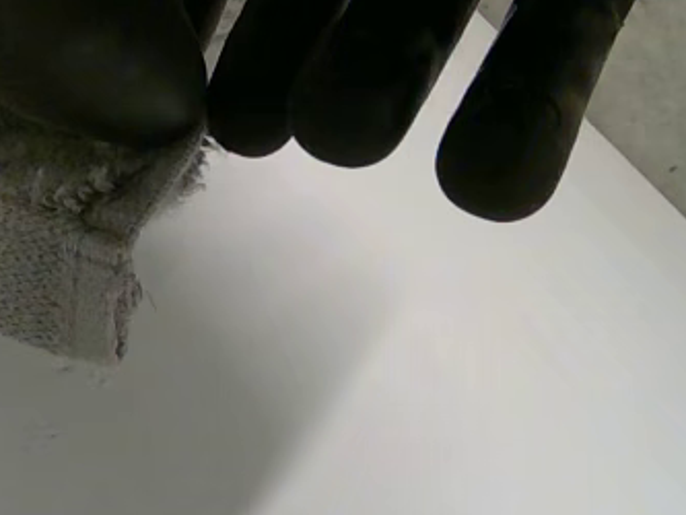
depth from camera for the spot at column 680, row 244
56.1 centimeters
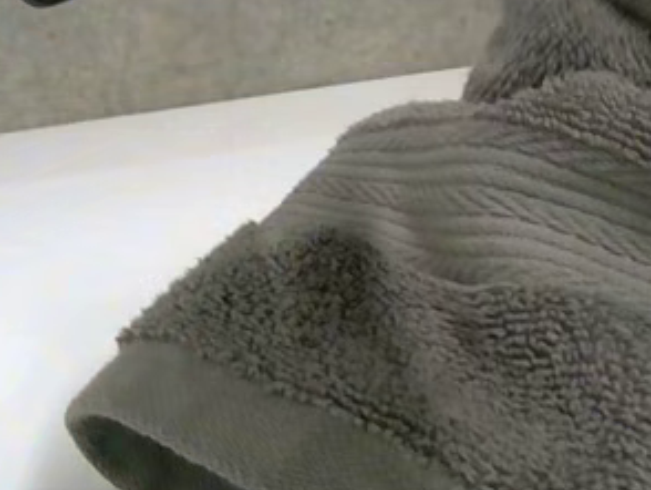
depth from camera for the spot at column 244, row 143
59.1 centimeters
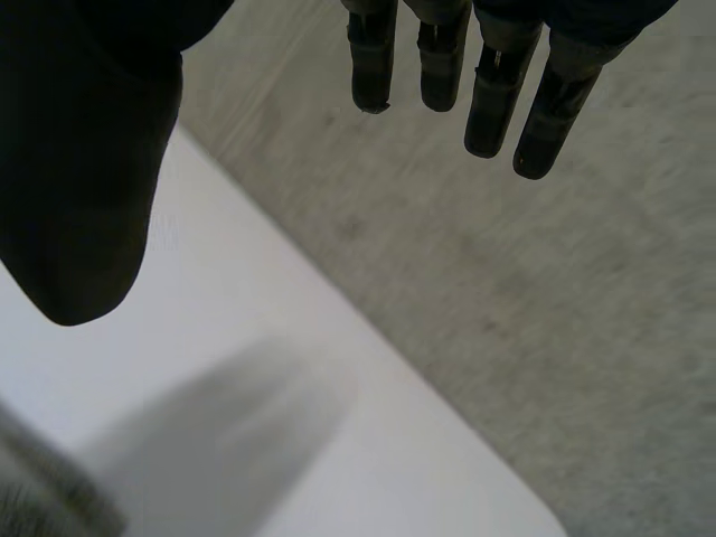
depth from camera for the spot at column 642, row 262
45.4 centimeters
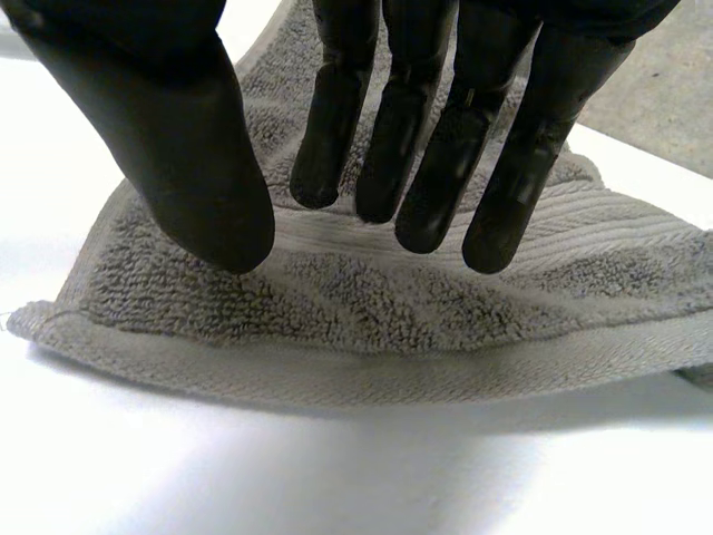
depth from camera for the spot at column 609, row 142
67.1 centimeters
